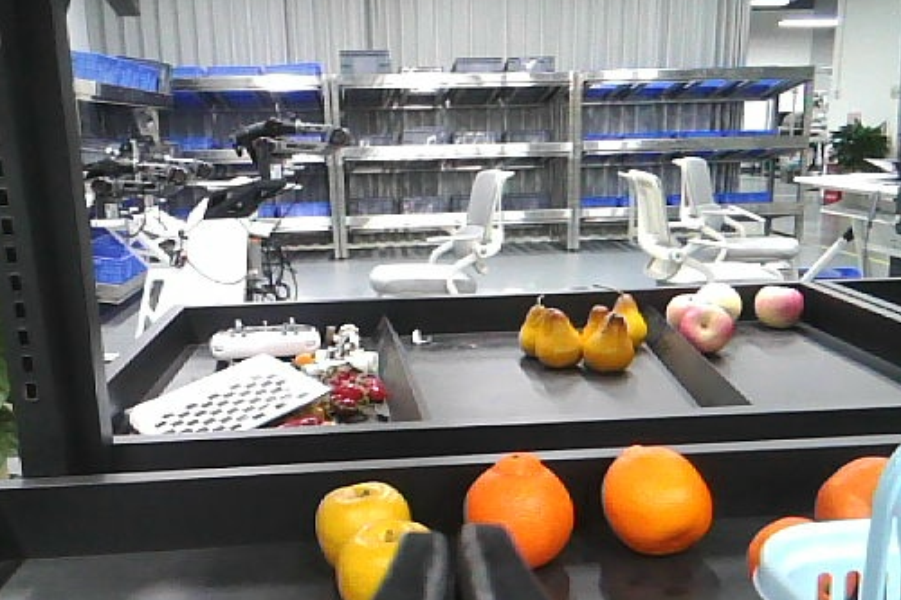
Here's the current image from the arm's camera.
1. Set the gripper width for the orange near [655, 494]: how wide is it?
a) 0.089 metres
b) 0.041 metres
a
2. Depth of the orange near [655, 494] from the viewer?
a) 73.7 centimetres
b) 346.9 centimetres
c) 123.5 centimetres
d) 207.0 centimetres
a
